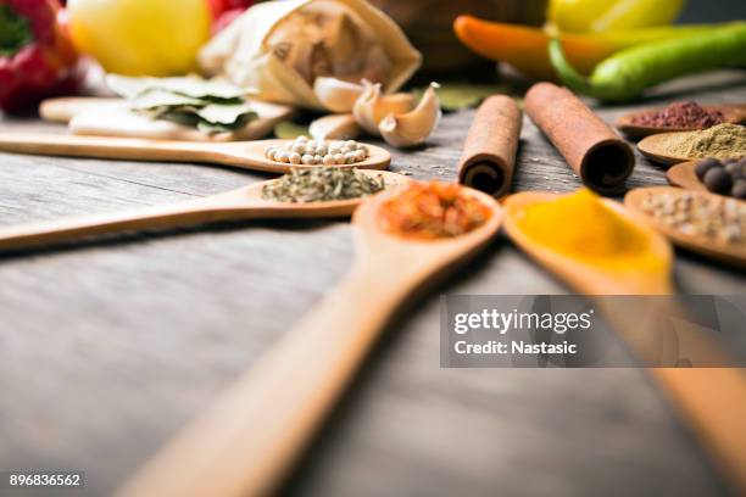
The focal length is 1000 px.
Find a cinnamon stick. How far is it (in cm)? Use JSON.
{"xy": [580, 138], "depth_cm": 37.3}
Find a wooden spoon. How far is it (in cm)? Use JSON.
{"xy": [589, 272], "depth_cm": 29.2}
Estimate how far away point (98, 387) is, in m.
0.261
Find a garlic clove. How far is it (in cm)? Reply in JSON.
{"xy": [412, 122], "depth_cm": 43.4}
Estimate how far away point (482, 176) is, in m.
0.364
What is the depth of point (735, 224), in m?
0.312
